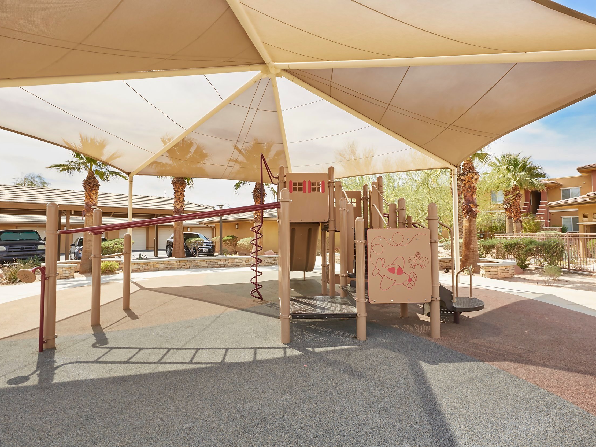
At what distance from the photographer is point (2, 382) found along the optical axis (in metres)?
3.53

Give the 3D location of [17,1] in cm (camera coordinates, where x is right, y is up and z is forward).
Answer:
(-325, 257, 350)

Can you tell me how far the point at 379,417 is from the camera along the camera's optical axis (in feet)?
9.45

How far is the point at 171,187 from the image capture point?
1724 cm

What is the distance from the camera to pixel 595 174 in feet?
85.3

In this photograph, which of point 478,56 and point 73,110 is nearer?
point 478,56

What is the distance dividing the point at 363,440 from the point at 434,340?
3016mm

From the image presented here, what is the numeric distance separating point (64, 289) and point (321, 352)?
8995 millimetres

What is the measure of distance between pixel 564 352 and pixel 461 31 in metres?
4.91

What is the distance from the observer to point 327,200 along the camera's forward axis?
7755 mm

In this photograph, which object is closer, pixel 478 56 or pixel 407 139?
pixel 478 56

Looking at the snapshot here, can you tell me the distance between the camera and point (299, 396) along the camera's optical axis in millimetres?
3283

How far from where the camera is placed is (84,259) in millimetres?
12594

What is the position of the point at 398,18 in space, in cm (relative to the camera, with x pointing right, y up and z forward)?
(145, 294, 442)

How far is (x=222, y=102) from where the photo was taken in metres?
8.59

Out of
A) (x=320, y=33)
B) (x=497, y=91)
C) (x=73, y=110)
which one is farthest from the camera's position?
(x=73, y=110)

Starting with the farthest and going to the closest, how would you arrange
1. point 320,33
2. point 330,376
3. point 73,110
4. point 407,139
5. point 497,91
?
point 407,139
point 73,110
point 497,91
point 320,33
point 330,376

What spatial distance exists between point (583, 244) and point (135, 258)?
1992 cm

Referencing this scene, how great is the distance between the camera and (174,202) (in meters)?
17.0

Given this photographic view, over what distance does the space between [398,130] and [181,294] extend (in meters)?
7.98

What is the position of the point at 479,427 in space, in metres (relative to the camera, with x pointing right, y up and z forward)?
(1.61, -1.81, 2.74)

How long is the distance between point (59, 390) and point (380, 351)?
4.06 meters

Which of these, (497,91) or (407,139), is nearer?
(497,91)
